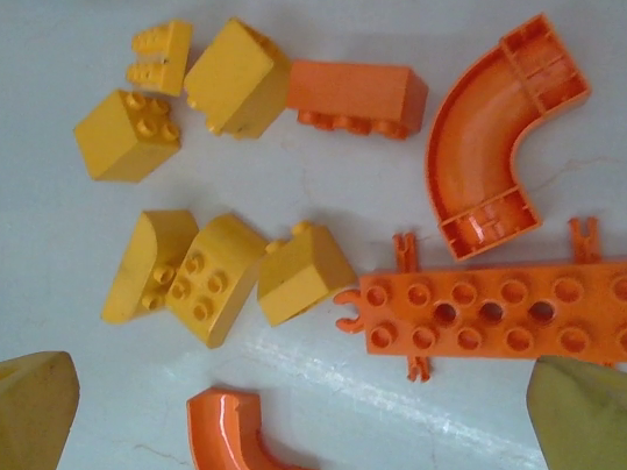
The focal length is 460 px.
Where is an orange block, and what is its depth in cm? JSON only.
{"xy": [358, 97], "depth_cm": 16.6}
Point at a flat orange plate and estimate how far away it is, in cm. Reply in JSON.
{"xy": [508, 311], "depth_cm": 15.6}
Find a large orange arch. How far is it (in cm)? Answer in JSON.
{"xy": [497, 137], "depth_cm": 16.3}
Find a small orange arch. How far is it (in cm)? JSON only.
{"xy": [241, 446], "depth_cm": 21.2}
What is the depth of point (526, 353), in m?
0.152
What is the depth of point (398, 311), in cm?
17.4
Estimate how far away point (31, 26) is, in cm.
30.6
